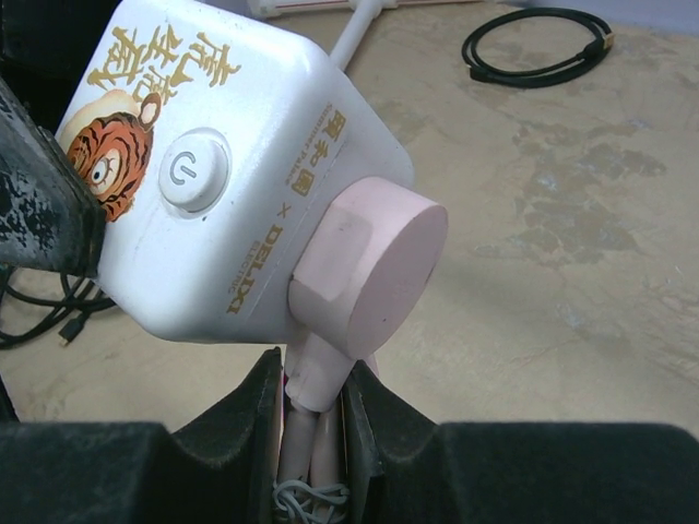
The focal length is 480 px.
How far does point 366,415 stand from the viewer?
0.087 metres

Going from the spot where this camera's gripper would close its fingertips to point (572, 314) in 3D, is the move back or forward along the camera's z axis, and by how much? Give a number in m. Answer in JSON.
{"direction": "forward", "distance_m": 0.195}

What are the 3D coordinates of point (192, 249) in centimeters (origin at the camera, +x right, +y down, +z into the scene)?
(-2.5, -0.2, 7.5)

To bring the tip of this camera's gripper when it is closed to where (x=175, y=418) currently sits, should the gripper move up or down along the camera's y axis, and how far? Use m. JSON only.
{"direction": "down", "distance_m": 0.094}

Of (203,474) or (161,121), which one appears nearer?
(203,474)

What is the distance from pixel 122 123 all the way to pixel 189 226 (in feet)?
0.087

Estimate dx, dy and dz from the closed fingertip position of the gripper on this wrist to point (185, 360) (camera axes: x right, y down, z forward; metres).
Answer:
(-0.126, 0.055, 0.240)

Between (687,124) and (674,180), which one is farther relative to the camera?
(687,124)

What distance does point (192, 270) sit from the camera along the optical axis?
2.94 inches

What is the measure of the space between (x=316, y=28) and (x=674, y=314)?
57.3 cm

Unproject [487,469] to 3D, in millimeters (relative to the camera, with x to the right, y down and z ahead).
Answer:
(9, 14, 33)

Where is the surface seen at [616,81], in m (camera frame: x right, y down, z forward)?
(0.258, -0.175, 0.476)

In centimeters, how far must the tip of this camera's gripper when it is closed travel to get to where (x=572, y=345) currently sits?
24.5

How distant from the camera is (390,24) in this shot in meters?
0.639

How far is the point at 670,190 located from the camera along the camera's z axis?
15.25 inches

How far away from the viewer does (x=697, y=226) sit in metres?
0.364

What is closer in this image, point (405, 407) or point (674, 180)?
point (405, 407)

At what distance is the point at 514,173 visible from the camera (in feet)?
1.421

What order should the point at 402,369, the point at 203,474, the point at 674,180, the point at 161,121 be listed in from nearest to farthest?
the point at 203,474 < the point at 161,121 < the point at 402,369 < the point at 674,180

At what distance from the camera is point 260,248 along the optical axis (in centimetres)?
7.9

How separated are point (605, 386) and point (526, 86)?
0.322 m

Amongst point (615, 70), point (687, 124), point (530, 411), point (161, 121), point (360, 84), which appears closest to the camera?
point (161, 121)

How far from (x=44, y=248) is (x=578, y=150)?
44.9cm

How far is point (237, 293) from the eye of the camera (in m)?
0.080

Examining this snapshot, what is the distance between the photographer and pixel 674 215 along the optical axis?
1.223 ft

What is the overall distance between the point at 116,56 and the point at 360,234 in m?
0.059

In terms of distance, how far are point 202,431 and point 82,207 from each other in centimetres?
4.3
